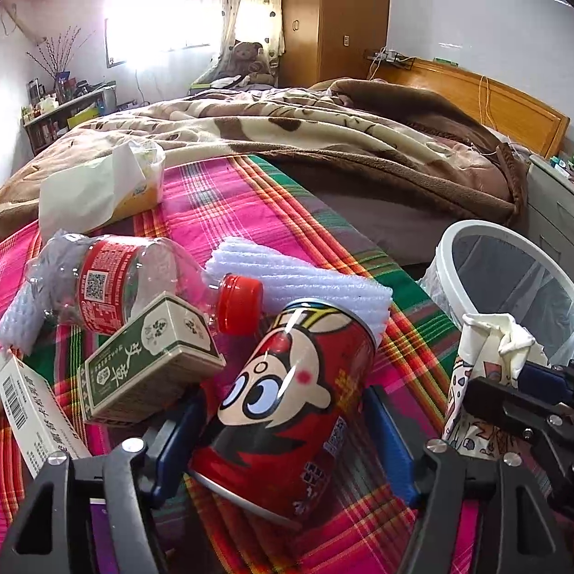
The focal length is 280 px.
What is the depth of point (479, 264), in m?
0.297
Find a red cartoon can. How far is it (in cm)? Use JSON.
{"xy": [288, 403], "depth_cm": 9.0}
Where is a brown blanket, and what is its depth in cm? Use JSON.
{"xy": [379, 151], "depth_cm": 53.1}
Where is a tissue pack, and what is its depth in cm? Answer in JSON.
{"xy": [105, 183], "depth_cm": 20.5}
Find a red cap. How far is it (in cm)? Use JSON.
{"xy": [239, 305], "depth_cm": 13.4}
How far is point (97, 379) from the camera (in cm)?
10.5
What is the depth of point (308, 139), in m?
0.547
